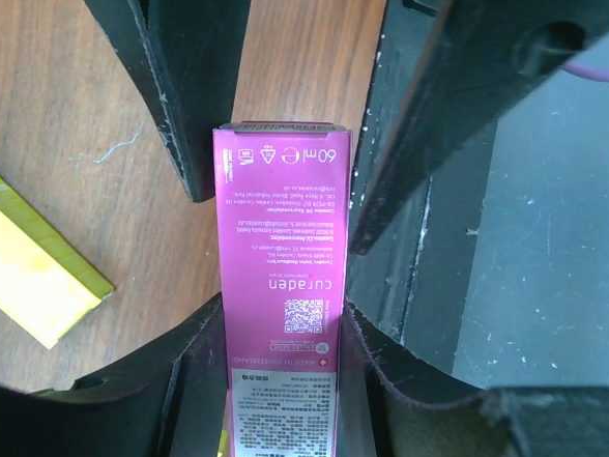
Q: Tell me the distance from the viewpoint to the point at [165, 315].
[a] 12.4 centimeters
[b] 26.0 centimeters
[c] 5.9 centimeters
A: b
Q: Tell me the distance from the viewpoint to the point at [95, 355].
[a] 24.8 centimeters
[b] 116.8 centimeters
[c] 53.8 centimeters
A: a
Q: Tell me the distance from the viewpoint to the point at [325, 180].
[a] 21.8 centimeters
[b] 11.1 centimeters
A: b
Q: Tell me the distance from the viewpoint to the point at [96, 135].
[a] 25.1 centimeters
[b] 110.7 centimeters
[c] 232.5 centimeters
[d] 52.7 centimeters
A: a
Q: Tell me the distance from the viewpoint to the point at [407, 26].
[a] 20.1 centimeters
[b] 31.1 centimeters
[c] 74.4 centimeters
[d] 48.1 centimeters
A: b
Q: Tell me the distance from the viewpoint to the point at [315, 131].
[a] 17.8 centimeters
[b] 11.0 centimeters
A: b
